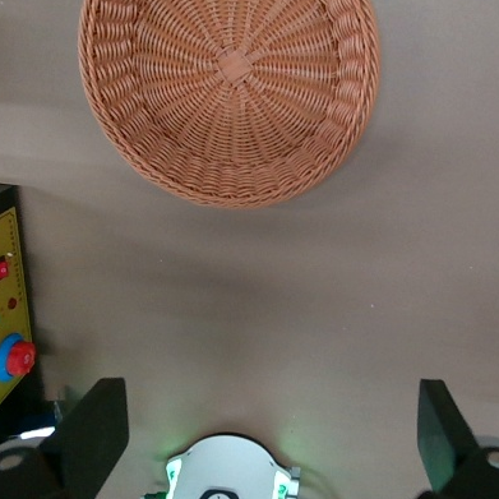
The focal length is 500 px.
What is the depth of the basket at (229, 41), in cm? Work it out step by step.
Actual size ≈ 29.1 cm
Edges: (81, 61), (378, 61)
Size in pixels = 378 − 81 = 297 px
Depth = focal length × actual size ÷ size in pixels = 500 × 29.1 ÷ 297 = 49.0 cm
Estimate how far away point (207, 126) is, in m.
0.55
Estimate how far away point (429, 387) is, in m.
0.14
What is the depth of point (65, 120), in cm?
56.2
